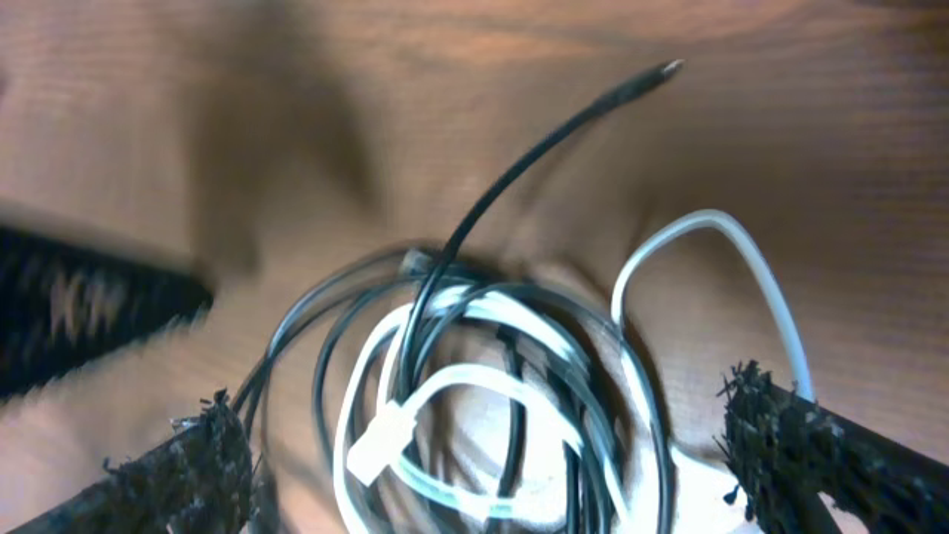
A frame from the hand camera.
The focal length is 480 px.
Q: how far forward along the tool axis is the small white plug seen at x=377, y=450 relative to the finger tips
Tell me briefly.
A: 3.0 inches along the approach axis.
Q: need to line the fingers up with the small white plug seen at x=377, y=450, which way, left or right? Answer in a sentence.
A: I'd say left.
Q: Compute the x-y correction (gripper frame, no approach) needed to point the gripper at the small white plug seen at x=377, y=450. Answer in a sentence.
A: Move the gripper 1.5 inches left and 3.1 inches down.
